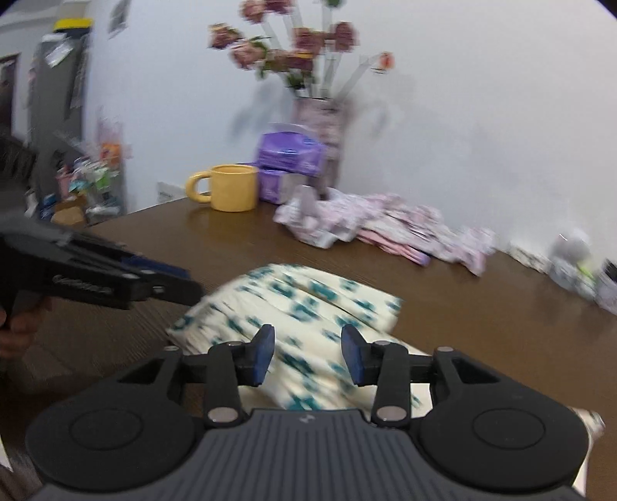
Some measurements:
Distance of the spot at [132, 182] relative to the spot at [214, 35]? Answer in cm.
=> It comes to 123.4 centimeters.
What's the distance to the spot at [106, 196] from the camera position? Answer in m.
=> Maybe 1.506 meters.
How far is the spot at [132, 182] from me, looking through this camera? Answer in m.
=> Looks like 1.445 meters.
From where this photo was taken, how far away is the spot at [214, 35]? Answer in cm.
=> The camera is 52.4 centimeters from the spot at [214, 35].
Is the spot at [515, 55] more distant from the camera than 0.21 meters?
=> yes
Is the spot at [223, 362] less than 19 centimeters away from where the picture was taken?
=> yes
